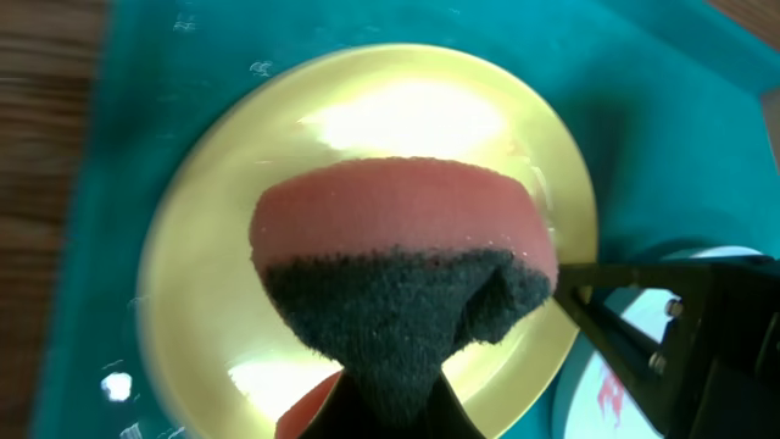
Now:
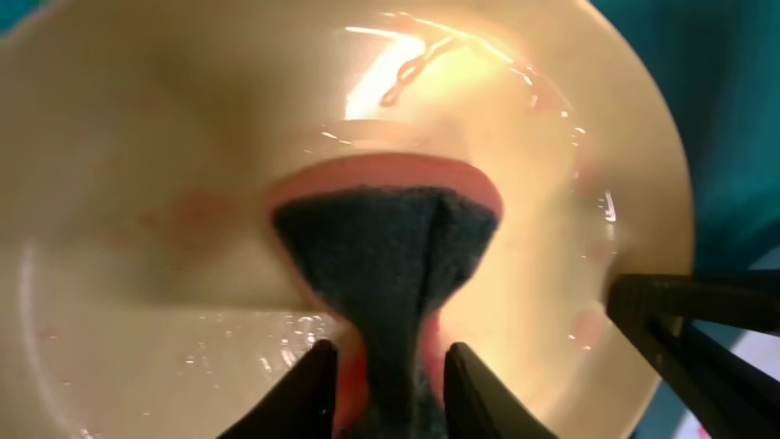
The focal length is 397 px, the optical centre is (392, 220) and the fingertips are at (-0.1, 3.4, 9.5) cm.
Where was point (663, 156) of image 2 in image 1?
[581, 190]
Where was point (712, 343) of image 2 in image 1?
[609, 311]
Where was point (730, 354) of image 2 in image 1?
[619, 318]
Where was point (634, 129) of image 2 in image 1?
[561, 174]
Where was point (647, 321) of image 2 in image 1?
[571, 291]
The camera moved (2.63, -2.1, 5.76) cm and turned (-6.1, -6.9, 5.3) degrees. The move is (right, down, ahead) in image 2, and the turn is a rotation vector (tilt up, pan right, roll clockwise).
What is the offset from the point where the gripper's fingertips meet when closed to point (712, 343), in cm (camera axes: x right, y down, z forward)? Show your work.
Same point in image 1: (609, 311)
Lens distortion: small
Corrected for the turn = (609, 311) rotated by (6.1, 6.9, -5.3) degrees = (678, 249)
Disparity in y = 249 − 343 = -94 px
Pixels from centre = 249 − 220 = 29 px
Depth = (focal length × move down − pixels from centre × move ahead) ÷ disparity = (397 × (-2.1) − 29 × 5.76) ÷ (-94) = (-833.7 − 167.04) ÷ (-94) = -1000.74 ÷ (-94) = 10.6 cm
Right of the camera ≈ 8.7 cm
Down from the camera ≈ 3.3 cm
From the fingertips = (right, down, depth) − fingertips = (8.7, 3.3, 10.6) − (-0.1, 3.4, 9.5) = (8.8, -0.1, 1.1) cm
Between the fingers? no
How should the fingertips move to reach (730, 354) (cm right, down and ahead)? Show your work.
Same point in image 1: (619, 318)
Lens distortion: small
Corrected for the turn = (619, 318) rotated by (6.1, 6.9, -5.3) degrees = (689, 255)
Disparity in y = 255 − 354 = -99 px
Pixels from centre = 255 − 220 = 35 px
Depth = (focal length × move down − pixels from centre × move ahead) ÷ disparity = (397 × (-2.1) − 35 × 5.76) ÷ (-99) = (-833.7 − 201.6) ÷ (-99) = -1035.3 ÷ (-99) = 10.5 cm
Right of the camera ≈ 9.1 cm
Down from the camera ≈ 3.6 cm
From the fingertips = (right, down, depth) − fingertips = (9.1, 3.6, 10.5) − (-0.1, 3.4, 9.5) = (9.2, 0.2, 1.0) cm
Between the fingers? no
